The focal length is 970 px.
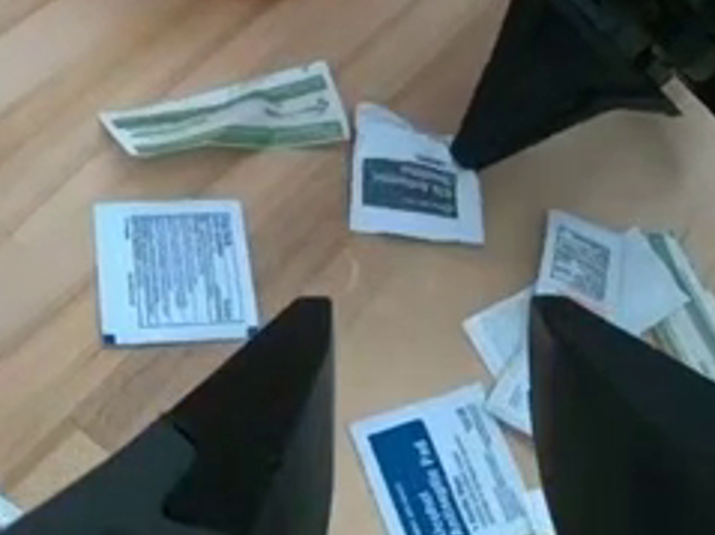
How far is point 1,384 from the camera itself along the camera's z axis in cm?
28.3

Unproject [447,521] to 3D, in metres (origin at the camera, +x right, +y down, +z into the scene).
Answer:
(0.027, 0.077, 0.306)

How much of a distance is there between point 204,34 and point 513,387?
0.17m

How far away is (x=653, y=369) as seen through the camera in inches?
3.39

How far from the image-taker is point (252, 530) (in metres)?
0.06

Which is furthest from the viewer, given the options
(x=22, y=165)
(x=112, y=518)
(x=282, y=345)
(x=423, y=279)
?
(x=423, y=279)

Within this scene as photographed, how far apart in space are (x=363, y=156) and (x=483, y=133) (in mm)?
45

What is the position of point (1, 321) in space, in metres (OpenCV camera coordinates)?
(-0.107, 0.016, 0.291)

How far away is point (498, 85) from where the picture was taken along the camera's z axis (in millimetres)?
345

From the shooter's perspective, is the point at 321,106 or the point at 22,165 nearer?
the point at 22,165

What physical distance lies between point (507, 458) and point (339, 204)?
0.340 feet

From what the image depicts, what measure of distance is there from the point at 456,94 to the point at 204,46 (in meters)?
0.10

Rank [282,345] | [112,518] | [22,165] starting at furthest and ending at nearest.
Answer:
[22,165], [282,345], [112,518]

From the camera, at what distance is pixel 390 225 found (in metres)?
0.35

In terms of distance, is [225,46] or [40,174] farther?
[225,46]

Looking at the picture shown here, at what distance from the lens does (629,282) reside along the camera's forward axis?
36.3cm

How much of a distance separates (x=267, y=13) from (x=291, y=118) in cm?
5.2

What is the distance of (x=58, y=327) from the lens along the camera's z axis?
29.6 centimetres

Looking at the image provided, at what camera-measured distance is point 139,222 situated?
0.32 meters

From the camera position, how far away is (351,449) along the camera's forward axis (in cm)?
30.7

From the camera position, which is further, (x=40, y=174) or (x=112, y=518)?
(x=40, y=174)

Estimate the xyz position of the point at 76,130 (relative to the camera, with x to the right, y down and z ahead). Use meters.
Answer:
(-0.097, -0.047, 0.328)
